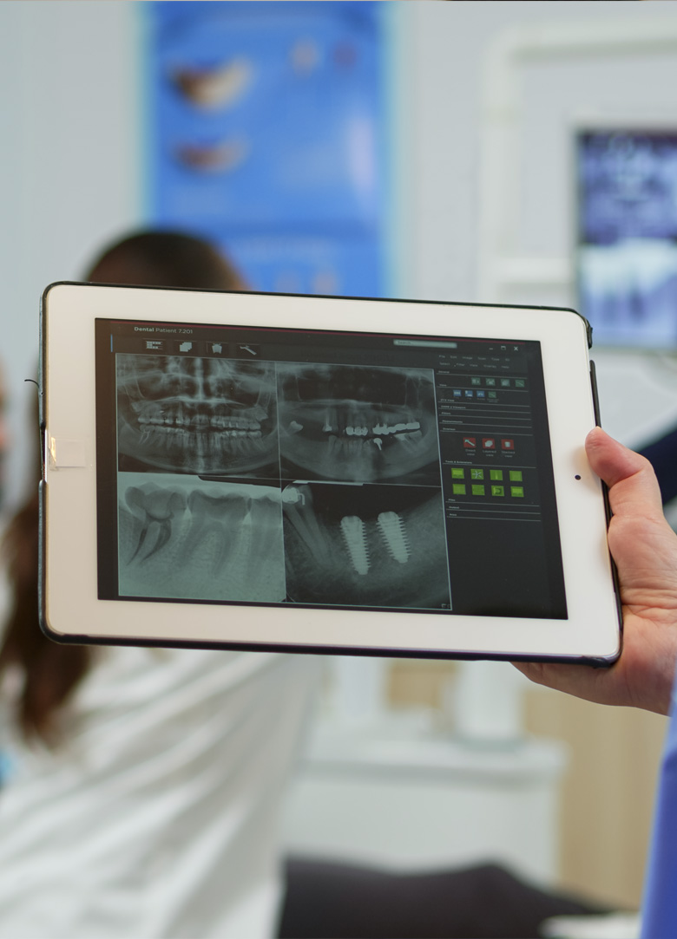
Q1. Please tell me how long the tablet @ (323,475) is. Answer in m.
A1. Around 0.240 m, longest side.

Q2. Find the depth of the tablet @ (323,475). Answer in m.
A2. About 0.588 m.

